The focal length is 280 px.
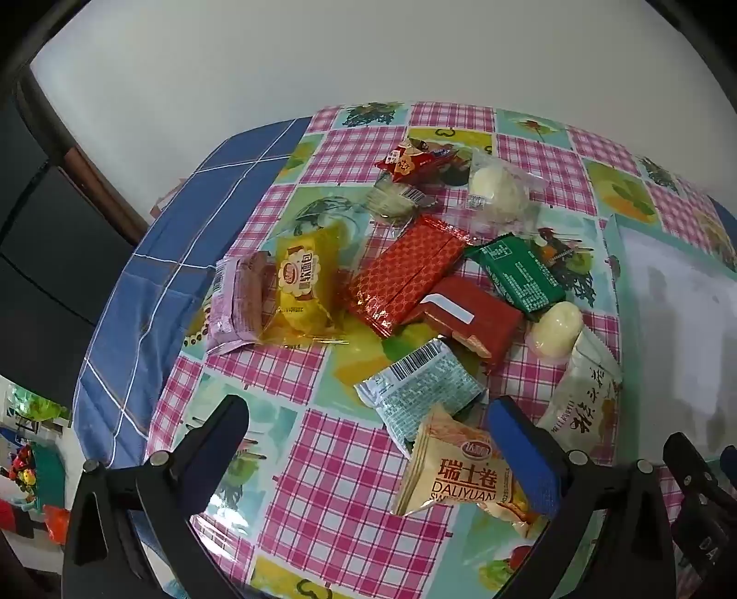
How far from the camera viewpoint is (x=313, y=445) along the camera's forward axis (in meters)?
0.189

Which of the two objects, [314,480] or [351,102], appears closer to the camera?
[314,480]

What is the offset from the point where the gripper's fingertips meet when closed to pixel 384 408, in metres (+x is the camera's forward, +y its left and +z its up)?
(0.039, -0.011, -0.022)

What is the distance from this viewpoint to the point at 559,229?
22.8 cm

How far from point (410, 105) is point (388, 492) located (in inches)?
19.14

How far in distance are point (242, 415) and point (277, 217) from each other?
281 mm

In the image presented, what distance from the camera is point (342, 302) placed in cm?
23.0

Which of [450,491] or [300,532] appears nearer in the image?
[450,491]

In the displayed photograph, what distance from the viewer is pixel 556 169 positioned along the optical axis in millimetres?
254

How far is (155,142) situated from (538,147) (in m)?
0.963

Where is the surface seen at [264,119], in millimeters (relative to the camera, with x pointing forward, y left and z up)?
(472, 223, 425)

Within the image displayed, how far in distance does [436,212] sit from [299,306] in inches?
6.60

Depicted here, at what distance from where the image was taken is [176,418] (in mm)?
219

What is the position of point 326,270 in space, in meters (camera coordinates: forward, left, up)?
(0.216, 0.032, 0.036)

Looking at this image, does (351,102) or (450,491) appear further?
(351,102)

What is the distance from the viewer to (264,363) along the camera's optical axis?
9.05 inches

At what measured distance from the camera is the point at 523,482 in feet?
0.224

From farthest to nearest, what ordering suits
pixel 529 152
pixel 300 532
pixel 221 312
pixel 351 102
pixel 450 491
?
pixel 351 102, pixel 529 152, pixel 221 312, pixel 300 532, pixel 450 491

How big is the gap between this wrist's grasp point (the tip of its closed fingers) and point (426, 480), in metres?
0.056

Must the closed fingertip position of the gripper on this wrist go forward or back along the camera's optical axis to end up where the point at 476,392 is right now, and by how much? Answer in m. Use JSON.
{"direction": "forward", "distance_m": 0.032}

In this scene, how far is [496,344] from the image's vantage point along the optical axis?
0.570ft

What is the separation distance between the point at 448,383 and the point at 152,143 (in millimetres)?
989

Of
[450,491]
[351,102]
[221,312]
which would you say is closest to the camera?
[450,491]

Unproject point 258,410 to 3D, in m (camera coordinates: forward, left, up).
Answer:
(0.211, 0.090, -0.077)

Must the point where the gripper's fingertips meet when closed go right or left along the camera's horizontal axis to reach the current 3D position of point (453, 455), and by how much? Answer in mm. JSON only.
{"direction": "right", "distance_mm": 43}

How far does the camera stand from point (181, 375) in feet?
0.799

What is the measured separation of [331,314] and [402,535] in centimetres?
16.5
